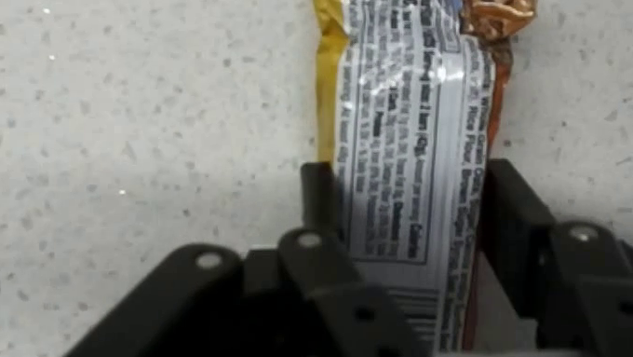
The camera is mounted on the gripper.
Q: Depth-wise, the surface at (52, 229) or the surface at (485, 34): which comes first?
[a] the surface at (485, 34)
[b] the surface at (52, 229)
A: a
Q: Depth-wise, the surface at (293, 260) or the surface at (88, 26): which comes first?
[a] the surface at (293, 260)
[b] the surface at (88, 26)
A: a
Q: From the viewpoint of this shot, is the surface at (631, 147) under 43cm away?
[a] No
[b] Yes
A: b
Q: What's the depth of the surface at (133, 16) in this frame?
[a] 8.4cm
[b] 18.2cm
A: b
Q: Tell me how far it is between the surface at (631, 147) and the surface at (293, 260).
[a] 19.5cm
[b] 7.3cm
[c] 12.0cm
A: c
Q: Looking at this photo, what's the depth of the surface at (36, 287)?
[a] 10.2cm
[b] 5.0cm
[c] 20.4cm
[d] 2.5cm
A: c
